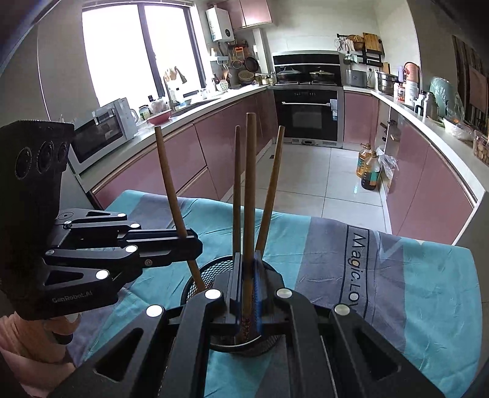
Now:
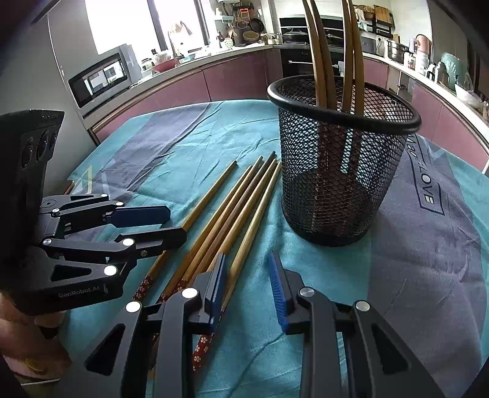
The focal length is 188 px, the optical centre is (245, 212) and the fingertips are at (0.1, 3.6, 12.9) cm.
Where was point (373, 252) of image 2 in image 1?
[272, 362]
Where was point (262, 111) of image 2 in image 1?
[225, 218]
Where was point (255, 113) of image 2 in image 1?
[219, 219]
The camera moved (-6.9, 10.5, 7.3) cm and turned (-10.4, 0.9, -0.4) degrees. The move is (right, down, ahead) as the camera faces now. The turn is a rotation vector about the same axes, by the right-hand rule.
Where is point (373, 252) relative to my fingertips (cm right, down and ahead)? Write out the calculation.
In image 1: (272, 362)
Lens distortion: too large to triangulate
Estimated depth ~ 11.2 cm
Right of the camera ~ 9.3 cm
Down from the camera ~ 3.0 cm
From the fingertips = (right, down, depth) - fingertips = (9.3, 3.0, 11.2) - (0.1, 3.6, 12.9) = (9.2, -0.6, -1.7) cm
Is that point where the fingertips would close? no
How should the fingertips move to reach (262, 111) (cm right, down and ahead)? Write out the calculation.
In image 1: (225, 218)
Lens distortion: too large to triangulate
Estimated depth ~ 26.0 cm
Right of the camera ~ 2.6 cm
Down from the camera ~ -15.4 cm
From the fingertips = (right, down, depth) - fingertips = (2.6, -15.4, 26.0) - (0.1, 3.6, 12.9) = (2.5, -19.0, 13.1) cm
Is that point where the fingertips would close? no
